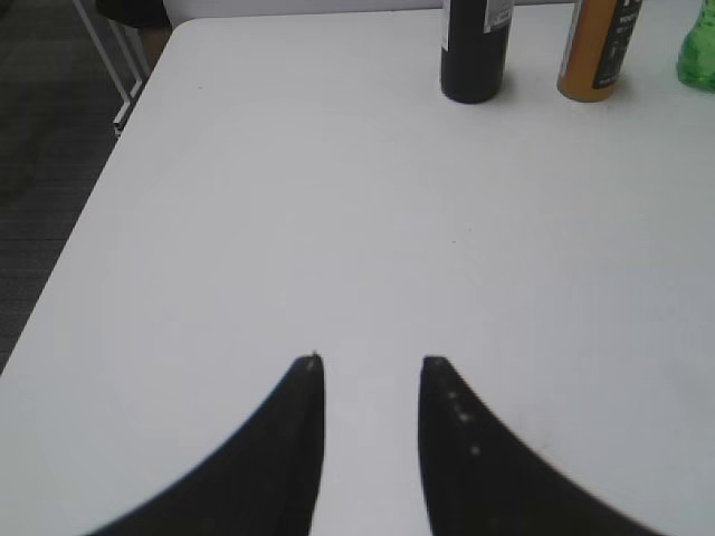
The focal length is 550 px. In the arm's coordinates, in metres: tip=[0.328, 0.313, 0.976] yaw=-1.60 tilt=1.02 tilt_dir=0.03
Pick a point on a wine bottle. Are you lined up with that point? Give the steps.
Wine bottle: pixel (477, 51)
Going straight down, the gripper lands: below the image
Error right in the image ≈ 0.084 m
Error up in the image ≈ 0.387 m
Image right, in the arm's axes = (cos(yaw), sin(yaw)) = (cos(-1.60), sin(-1.60)) = (-0.029, -1.000)
Image up, in the arm's axes = (-sin(yaw), cos(yaw)) = (1.000, -0.029)
Move = error right × image right + error up × image up = 0.084 × (-0.029, -1.000) + 0.387 × (1.000, -0.029) = (0.385, -0.095) m
Target = tip + move = (0.328, 0.313) + (0.385, -0.095) = (0.713, 0.218) m
Distance to move = √(0.385² + (-0.095)²) = 0.397 m
Lined up (within 0.02 m)? 0.397 ≥ 0.02, so no
